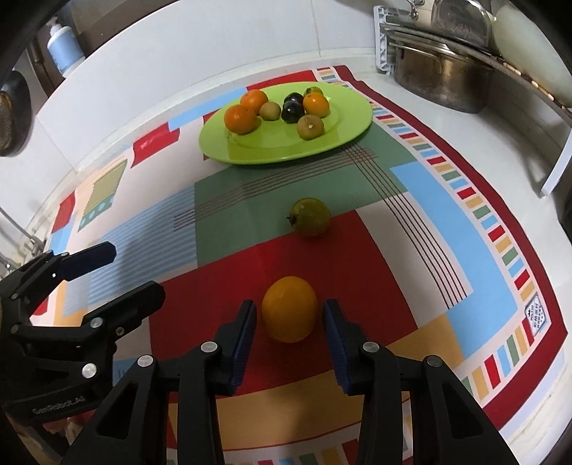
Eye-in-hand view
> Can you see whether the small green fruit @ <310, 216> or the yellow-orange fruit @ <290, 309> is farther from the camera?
the small green fruit
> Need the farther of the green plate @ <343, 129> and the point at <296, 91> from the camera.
the point at <296, 91>
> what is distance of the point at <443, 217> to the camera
5.9 inches
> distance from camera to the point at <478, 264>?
4.8 inches
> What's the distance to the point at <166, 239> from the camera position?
7.4 inches
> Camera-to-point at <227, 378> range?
2.6 inches
